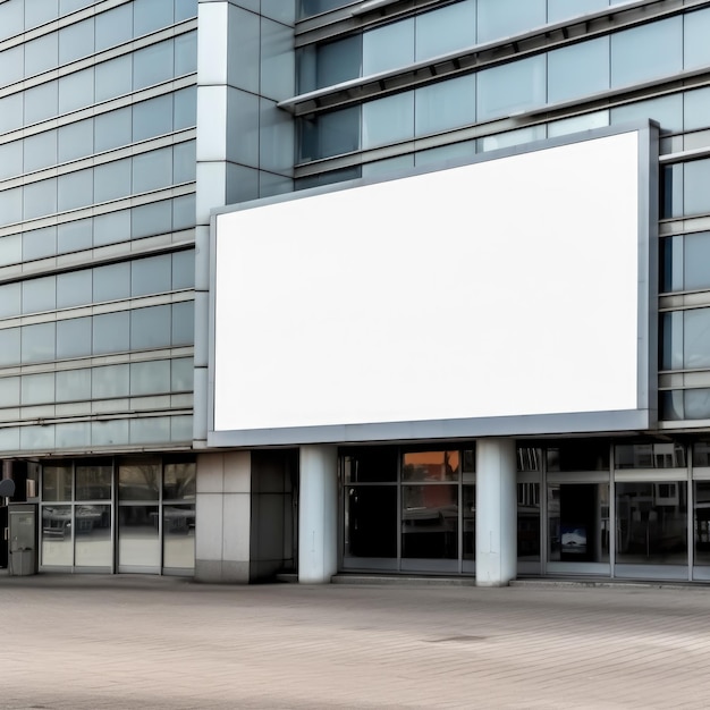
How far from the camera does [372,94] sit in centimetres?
3000

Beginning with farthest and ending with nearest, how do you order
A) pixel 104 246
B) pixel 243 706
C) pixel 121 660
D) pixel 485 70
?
pixel 104 246 > pixel 485 70 > pixel 121 660 > pixel 243 706

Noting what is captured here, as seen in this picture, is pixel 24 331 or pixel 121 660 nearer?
pixel 121 660

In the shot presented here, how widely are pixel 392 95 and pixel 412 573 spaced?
11171 millimetres

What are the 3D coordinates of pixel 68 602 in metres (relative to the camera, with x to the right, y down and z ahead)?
(-5.44, 4.70, 24.14)

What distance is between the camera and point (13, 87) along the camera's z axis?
37.2 meters

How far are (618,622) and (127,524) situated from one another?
785 inches

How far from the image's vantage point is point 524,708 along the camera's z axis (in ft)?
35.5

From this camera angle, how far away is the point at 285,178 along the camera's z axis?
31562mm

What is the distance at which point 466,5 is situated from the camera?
92.4ft

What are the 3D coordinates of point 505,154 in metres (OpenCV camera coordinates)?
(3.02, -4.02, 25.55)

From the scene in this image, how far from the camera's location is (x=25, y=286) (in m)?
36.6

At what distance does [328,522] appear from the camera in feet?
95.6

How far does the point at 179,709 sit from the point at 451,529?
1939 cm

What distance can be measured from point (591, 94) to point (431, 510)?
1043 cm

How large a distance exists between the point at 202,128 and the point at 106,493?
11389 millimetres

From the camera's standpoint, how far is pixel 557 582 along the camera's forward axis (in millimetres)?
25469

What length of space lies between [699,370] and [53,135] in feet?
66.7

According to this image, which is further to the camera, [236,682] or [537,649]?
[537,649]

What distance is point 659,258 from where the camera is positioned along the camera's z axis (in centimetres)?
2409

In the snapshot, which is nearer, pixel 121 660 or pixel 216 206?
pixel 121 660

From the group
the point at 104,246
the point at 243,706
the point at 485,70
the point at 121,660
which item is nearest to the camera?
the point at 243,706

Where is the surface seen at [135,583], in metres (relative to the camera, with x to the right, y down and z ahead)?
(-5.39, 5.61, 31.22)
